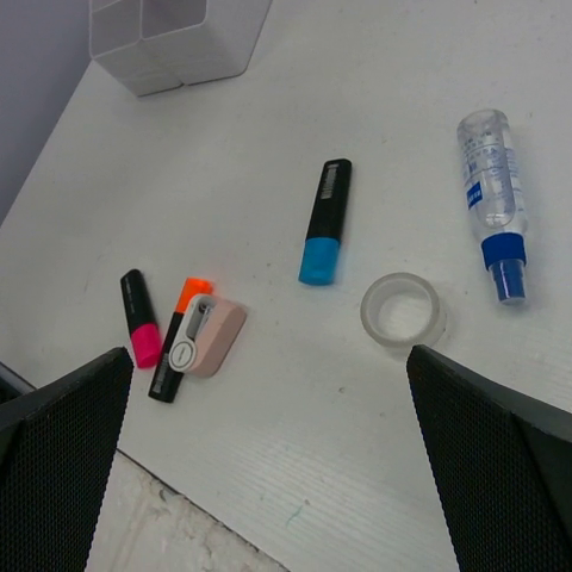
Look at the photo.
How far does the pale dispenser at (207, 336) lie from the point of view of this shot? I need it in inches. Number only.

14

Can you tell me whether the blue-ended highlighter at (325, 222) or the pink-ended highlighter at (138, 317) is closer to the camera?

blue-ended highlighter

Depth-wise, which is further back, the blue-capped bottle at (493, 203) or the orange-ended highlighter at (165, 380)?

orange-ended highlighter

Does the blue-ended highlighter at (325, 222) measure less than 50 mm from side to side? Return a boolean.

true

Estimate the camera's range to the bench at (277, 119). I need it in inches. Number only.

17

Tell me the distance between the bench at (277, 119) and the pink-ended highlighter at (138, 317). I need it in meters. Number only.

0.22

